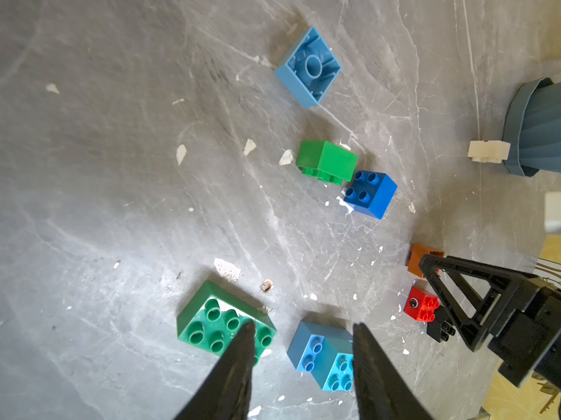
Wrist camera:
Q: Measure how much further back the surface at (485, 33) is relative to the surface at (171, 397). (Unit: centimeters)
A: Around 7.3 cm
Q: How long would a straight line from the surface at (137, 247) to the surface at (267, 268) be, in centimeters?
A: Around 8.9 cm
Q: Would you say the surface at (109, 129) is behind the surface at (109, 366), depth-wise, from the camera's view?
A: No
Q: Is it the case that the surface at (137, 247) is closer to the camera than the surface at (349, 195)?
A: Yes
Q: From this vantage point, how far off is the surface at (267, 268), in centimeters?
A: Around 19.1 cm
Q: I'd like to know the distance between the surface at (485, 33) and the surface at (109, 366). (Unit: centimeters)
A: Around 46.2 cm
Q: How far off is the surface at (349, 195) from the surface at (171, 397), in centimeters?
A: Around 19.6 cm
